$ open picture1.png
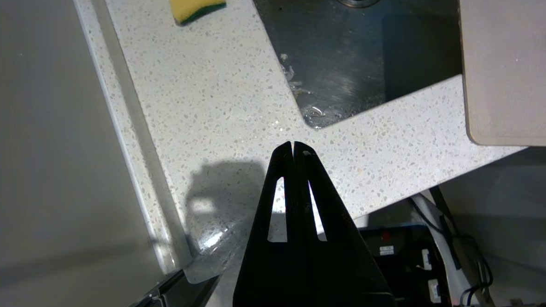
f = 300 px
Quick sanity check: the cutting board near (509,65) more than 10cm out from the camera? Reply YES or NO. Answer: YES
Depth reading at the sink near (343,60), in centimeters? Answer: about 58.0cm
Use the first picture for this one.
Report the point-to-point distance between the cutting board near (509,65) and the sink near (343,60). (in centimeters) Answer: about 29.1cm
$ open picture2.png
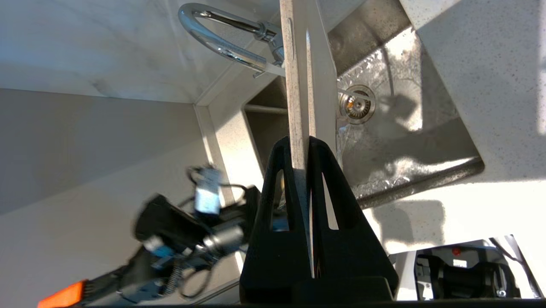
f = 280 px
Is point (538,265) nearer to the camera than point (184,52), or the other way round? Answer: point (538,265)
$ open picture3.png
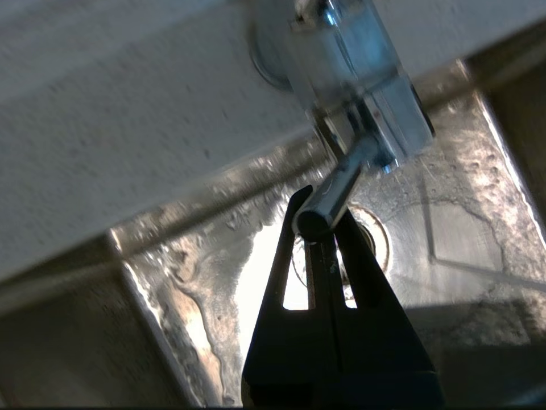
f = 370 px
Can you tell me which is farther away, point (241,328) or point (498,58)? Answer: point (241,328)
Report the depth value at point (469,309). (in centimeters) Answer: about 45.0cm
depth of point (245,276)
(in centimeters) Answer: about 46.4cm
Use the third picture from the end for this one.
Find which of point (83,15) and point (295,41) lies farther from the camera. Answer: point (295,41)
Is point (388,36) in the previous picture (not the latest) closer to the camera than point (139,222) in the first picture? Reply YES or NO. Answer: NO
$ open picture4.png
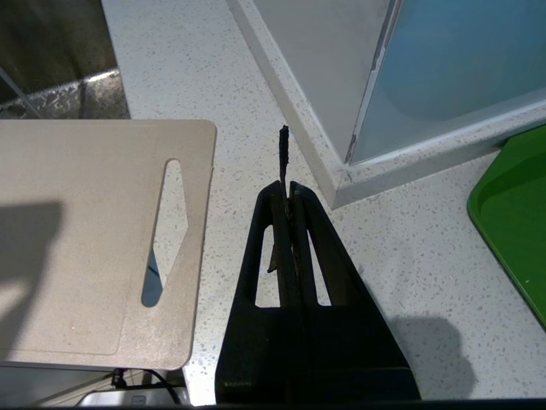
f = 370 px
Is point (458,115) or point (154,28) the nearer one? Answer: point (458,115)
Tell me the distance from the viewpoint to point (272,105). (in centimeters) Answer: about 45.5cm
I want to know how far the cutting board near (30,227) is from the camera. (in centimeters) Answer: about 37.5cm
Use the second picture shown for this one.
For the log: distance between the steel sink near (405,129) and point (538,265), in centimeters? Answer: about 41.3cm
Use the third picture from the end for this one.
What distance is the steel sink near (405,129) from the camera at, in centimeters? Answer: about 75.0cm
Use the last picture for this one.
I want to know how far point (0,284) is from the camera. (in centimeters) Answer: about 34.3cm
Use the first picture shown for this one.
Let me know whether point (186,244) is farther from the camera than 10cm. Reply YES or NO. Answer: YES
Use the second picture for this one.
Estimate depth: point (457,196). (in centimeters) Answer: about 49.5cm
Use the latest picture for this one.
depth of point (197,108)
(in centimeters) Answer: about 45.3cm
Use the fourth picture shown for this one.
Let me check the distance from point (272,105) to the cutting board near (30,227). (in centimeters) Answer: about 31.0cm
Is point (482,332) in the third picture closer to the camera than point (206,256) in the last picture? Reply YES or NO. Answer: NO
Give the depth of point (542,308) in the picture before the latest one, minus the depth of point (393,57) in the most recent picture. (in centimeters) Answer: 19.4cm
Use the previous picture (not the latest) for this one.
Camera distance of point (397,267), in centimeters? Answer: about 45.4cm
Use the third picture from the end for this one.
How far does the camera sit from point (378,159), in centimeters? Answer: about 80.2cm
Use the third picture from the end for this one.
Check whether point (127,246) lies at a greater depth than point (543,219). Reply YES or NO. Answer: YES
